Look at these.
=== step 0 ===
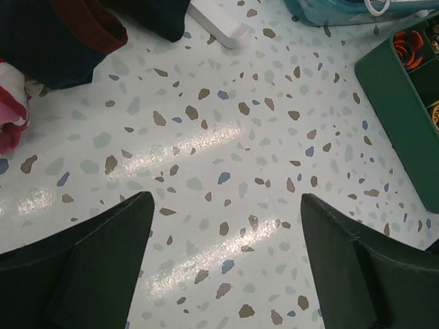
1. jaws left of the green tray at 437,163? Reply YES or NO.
YES.
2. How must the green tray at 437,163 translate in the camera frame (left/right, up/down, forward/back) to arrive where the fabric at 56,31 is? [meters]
0.408 meters to the left, 0.097 meters up and 0.235 meters back.
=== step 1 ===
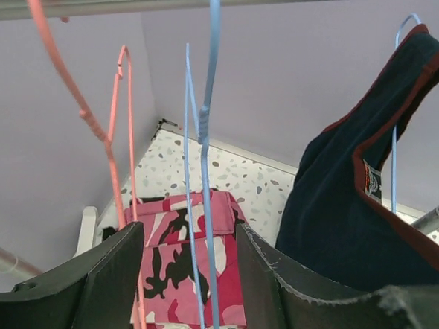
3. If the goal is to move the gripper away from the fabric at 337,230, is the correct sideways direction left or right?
Left.
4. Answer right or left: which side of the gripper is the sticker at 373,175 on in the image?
Right.
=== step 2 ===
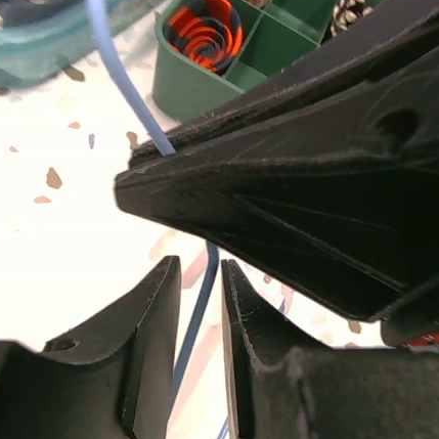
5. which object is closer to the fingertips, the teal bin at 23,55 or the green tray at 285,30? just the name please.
The teal bin.
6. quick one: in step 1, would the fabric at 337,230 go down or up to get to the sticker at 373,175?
Up.
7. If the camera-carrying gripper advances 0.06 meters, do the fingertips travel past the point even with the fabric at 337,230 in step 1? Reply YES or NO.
NO.
